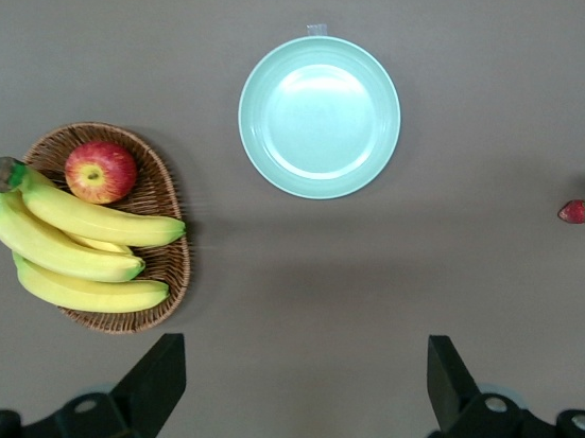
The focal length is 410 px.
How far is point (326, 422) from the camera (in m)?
0.59
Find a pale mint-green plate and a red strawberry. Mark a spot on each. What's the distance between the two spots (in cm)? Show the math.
Pale mint-green plate: at (320, 111), depth ≈ 51.9 cm
Red strawberry: at (577, 212), depth ≈ 52.1 cm
Gap in the image plane ≈ 35.1 cm
Depth gap = 52.1 - 51.9 = 0.2 cm
Straight-line distance = √(gap in the image plane² + depth gap²) = √(35.1² + 0.2²) = 35.1 cm
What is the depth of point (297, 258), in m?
0.55
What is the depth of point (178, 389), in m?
0.14
